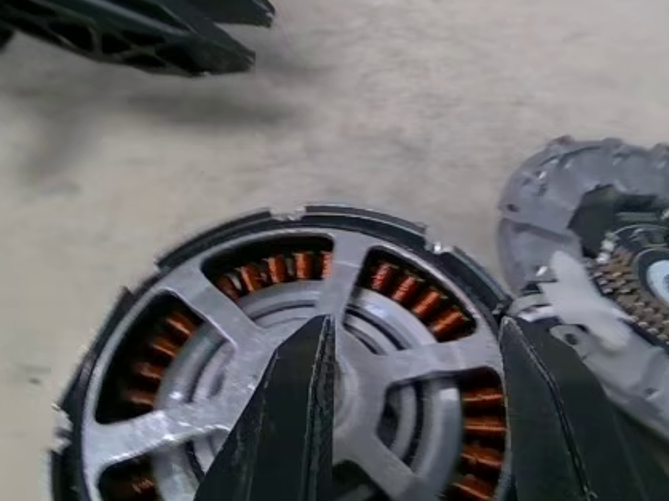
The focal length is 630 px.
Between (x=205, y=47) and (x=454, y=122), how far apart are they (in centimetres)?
7.2

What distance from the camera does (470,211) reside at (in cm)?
16.1

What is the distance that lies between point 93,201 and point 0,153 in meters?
0.036

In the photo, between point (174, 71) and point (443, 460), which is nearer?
point (443, 460)

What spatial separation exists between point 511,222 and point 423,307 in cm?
3.4

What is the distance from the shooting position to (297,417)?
77 mm

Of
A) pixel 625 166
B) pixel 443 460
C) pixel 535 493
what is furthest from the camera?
pixel 625 166

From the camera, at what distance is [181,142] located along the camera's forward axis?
0.582 feet

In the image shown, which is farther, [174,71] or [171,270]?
[174,71]

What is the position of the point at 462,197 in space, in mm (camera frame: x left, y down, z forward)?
(-33, -14, 164)

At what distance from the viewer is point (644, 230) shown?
142 millimetres

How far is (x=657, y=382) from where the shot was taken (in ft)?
0.381

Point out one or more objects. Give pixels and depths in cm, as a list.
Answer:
- shiny spoked rotor (166, 420): 10.7 cm

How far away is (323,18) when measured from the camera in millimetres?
217

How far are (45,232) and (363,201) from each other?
0.080 meters

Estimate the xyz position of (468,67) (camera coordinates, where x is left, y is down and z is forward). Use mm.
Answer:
(-42, -58, 196)

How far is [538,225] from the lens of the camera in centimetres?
14.2

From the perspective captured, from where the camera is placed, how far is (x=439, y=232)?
0.156 m
